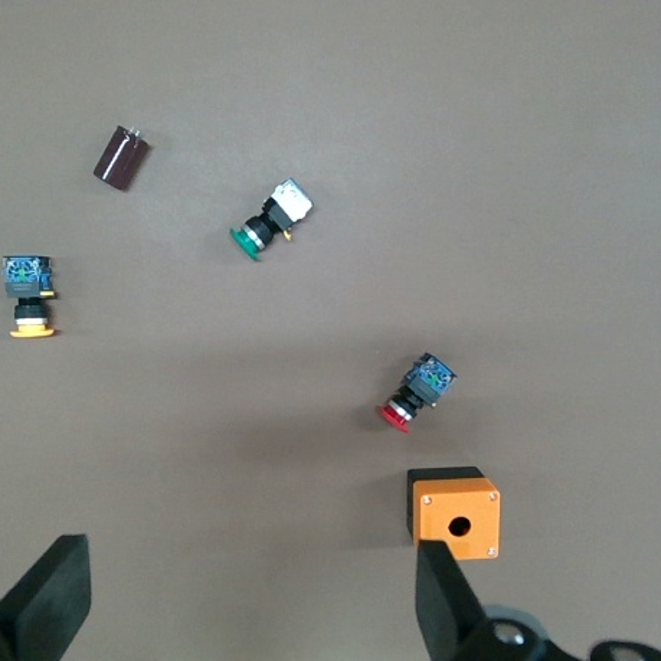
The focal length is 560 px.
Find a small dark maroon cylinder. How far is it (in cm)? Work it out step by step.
Location: (126, 150)
Endpoints: (109, 183), (135, 131)
Apparent size = √((135 - 109)² + (183 - 131)²) = 58 px
Real size ≈ 5.2 cm
Distance from the camera = focal length × real size / apparent size = 560 × 5.2 / 58 = 50.2 cm
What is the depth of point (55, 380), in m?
0.572
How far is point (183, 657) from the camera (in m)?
0.630
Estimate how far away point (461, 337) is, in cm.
56.8
